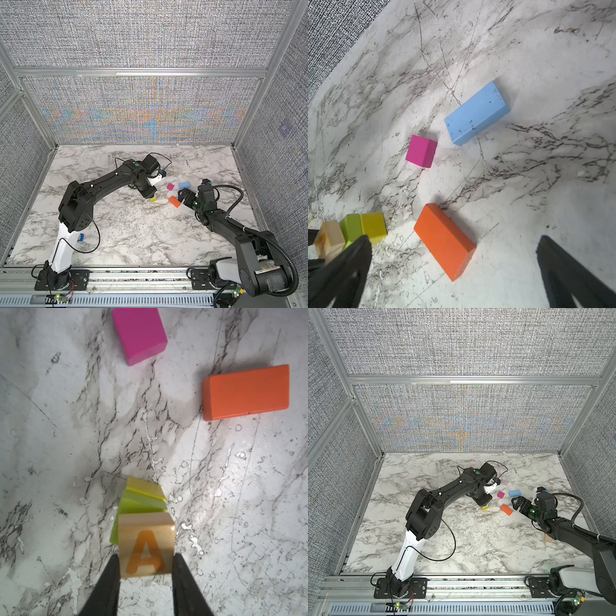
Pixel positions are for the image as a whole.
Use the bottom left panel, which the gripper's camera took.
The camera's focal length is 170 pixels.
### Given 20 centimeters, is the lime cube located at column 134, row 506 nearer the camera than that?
yes

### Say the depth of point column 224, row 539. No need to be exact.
roughly 17 centimeters

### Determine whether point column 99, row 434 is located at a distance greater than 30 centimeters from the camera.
no

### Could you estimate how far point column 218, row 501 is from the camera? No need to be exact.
roughly 16 centimeters

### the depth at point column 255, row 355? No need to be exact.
roughly 14 centimeters

